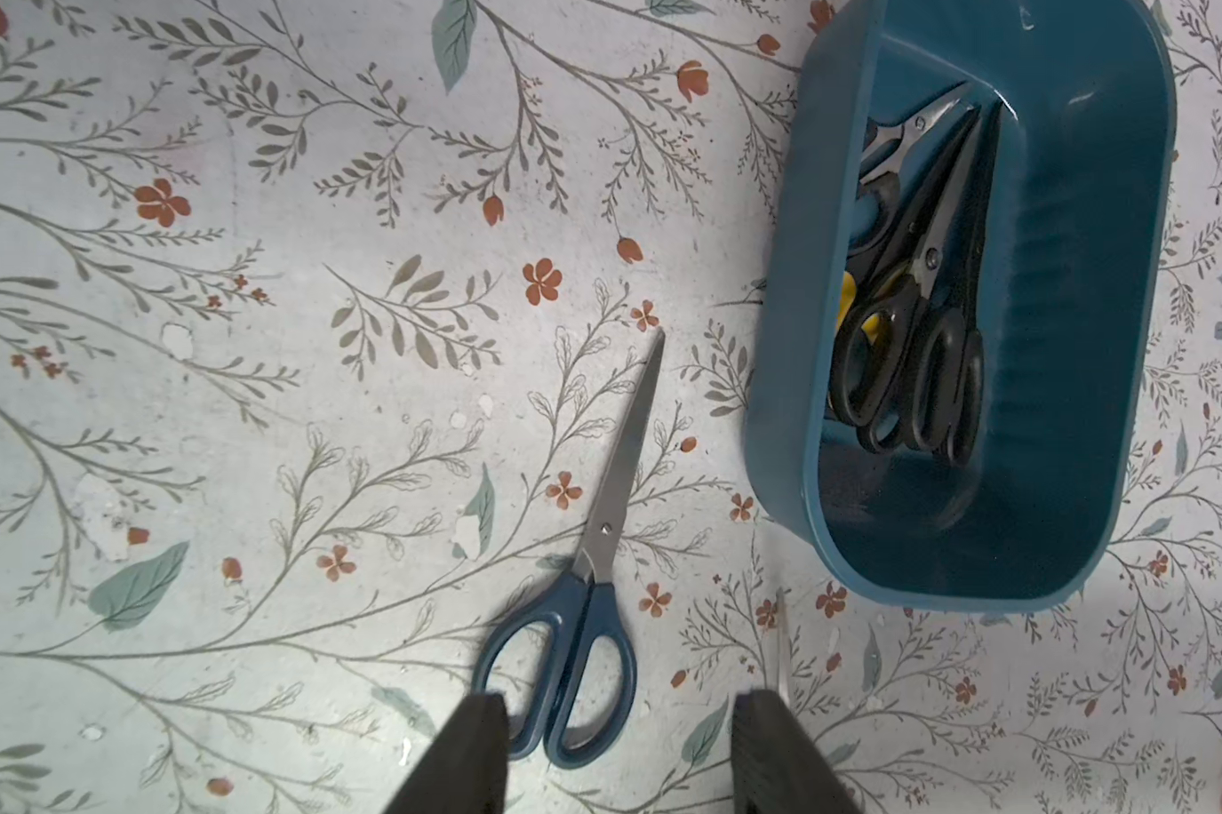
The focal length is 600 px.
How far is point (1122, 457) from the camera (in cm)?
25.2
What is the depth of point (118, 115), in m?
0.18
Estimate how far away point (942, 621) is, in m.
0.30
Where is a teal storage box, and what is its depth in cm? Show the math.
Location: (1068, 272)
Endpoints: (776, 225), (1155, 288)
Size in the image = sqrt((1155 - 776)**2 + (288 - 225)**2) = 384 px
Actual size ~ 16.5 cm
Depth = focal length * actual size / size in the image = 600 * 16.5 / 384 = 25.8 cm
